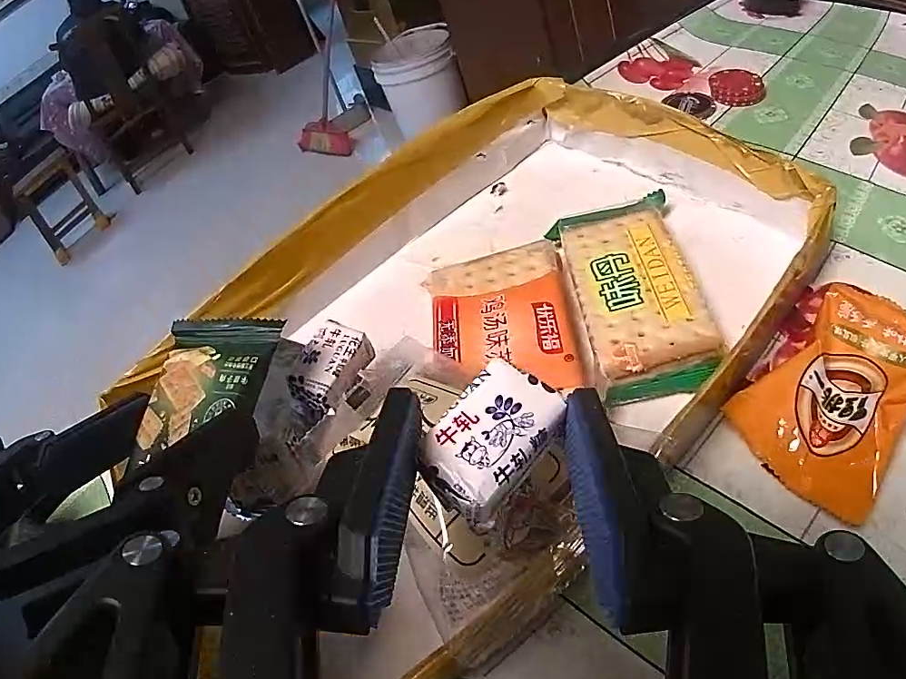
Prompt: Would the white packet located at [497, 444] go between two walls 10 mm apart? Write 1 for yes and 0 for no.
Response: 0

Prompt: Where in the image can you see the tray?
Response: [810, 235]

